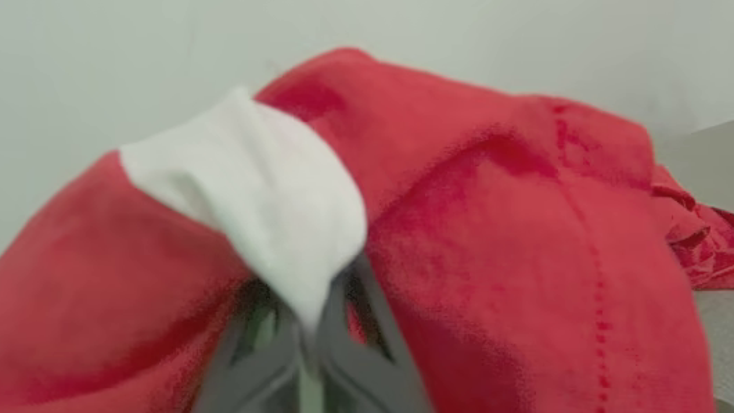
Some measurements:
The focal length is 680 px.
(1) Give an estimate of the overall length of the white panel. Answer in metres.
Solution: 0.033 m.
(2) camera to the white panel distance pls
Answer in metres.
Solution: 0.097 m.
